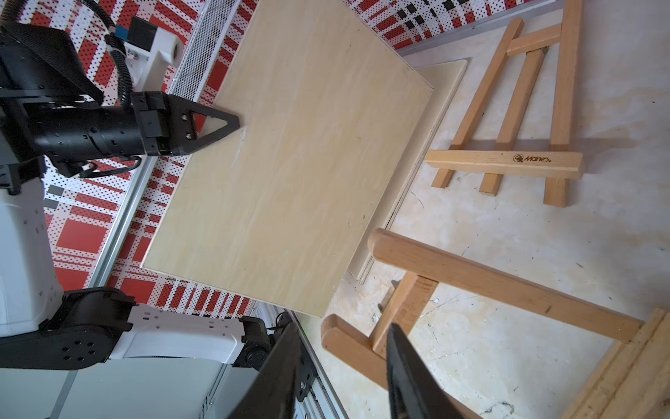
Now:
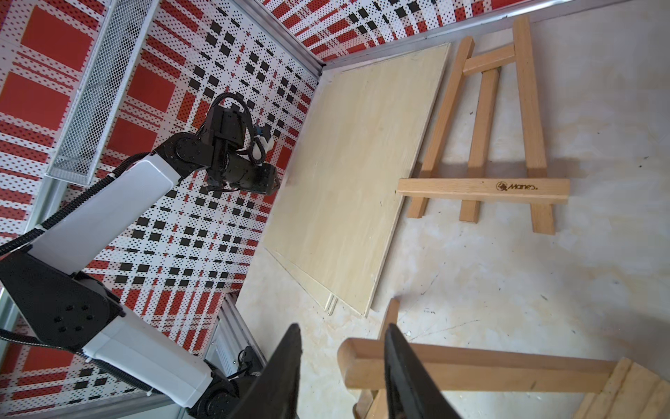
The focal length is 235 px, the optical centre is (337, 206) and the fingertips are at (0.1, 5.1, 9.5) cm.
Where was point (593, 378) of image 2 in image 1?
[620, 323]
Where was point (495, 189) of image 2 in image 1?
[512, 160]
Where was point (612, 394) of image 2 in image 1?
[642, 344]
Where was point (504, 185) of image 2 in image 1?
[520, 157]
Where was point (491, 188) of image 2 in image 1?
[508, 159]
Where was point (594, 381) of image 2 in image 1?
[620, 326]
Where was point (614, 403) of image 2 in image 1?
[642, 352]
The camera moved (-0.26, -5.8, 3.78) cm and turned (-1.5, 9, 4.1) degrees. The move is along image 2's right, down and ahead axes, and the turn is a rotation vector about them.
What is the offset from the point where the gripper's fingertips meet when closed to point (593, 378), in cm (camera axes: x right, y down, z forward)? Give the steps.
Same point in image 1: (620, 323)
Lens distortion: small
Without the rotation = (620, 323) rotated by (1.5, -9, -4.1) degrees = (547, 283)
Parallax in y = 283 - 378 = -95 px
Pixels from centre = 283 - 206 = 77 px
Depth = (focal length × move down - pixels from centre × move ahead) / parallax = (235 × (-5.8) - 77 × 3.78) / (-95) = (-1363 - 291.06) / (-95) = -1654.06 / (-95) = 17.4 cm
Right of the camera ≈ 19.1 cm
Down from the camera ≈ 12.0 cm
Offset = (right, down, depth) - fingertips = (19.1, 12.0, 17.4) - (0.1, 5.1, 9.5) = (19.0, 6.9, 7.9) cm
Between the fingers? no
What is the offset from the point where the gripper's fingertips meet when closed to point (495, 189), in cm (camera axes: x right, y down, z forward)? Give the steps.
Same point in image 1: (512, 160)
Lens distortion: small
Without the rotation = (512, 160) rotated by (1.5, -9, -4.1) degrees = (458, 148)
Parallax in y = 148 - 189 = -41 px
Pixels from centre = 148 - 206 = -58 px
Depth = (focal length × move down - pixels from centre × move ahead) / parallax = (235 × (-5.8) - (-58) × 3.78) / (-41) = (-1363 - (-219.24)) / (-41) = -1143.76 / (-41) = 27.9 cm
Right of the camera ≈ 18.9 cm
Down from the camera ≈ -1.9 cm
Offset = (right, down, depth) - fingertips = (18.9, -1.9, 27.9) - (0.1, 5.1, 9.5) = (18.8, -7.0, 18.4) cm
Between the fingers? no
